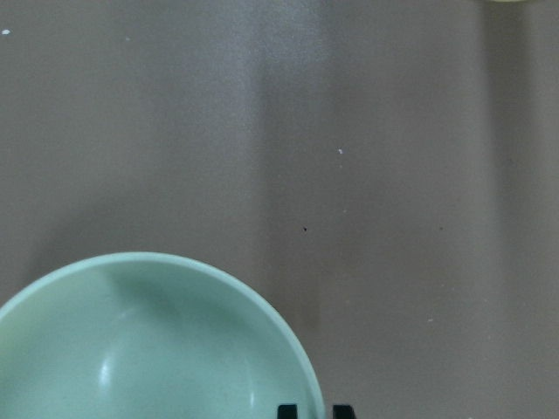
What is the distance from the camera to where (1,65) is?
0.21m

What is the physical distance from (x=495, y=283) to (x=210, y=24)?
199mm

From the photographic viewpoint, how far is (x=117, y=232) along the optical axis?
202 mm

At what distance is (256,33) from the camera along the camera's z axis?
8.36 inches

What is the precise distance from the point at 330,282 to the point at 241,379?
0.06 meters

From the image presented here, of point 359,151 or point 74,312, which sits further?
point 359,151

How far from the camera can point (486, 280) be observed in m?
0.21

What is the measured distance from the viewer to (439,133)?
0.694ft

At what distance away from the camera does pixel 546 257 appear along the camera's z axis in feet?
0.68

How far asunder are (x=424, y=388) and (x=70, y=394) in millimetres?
168

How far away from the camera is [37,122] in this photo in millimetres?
205

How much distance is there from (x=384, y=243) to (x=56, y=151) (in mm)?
173

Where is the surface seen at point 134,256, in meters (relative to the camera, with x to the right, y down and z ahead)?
(-0.053, 0.017, 0.146)

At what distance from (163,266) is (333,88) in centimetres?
12.6

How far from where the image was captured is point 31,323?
0.518 feet

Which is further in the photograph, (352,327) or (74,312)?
(352,327)

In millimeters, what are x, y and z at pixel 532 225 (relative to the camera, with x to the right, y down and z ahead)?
(131, 9, 210)

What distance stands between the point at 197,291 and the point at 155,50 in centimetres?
12.7

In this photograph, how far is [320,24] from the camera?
0.21 metres

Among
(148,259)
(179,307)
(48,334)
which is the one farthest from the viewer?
(179,307)

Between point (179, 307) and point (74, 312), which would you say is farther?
point (179, 307)

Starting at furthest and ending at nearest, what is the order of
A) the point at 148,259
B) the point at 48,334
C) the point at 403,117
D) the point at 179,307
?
1. the point at 403,117
2. the point at 179,307
3. the point at 48,334
4. the point at 148,259

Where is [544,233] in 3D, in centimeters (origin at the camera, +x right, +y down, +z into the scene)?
(13.7, 1.3, 20.9)
